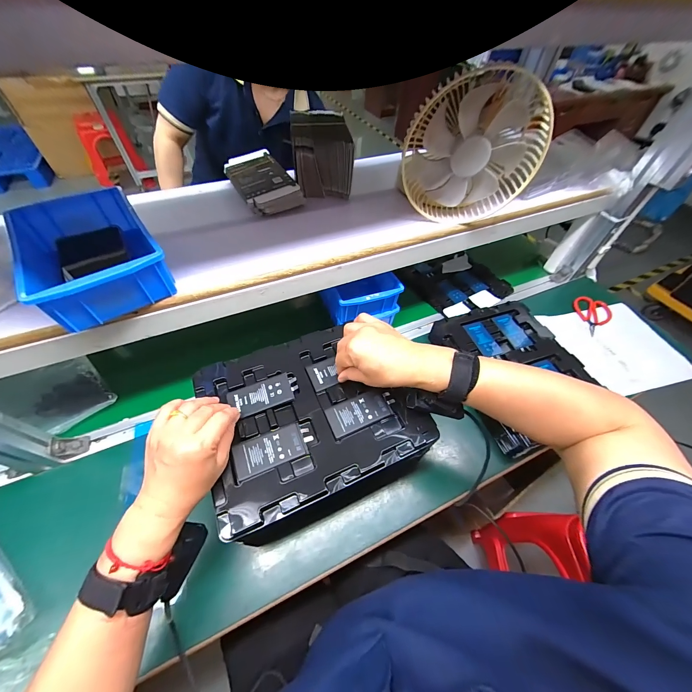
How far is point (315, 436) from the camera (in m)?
0.378
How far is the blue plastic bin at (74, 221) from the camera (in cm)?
36.7
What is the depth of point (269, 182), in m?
0.501
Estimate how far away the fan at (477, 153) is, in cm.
44.4
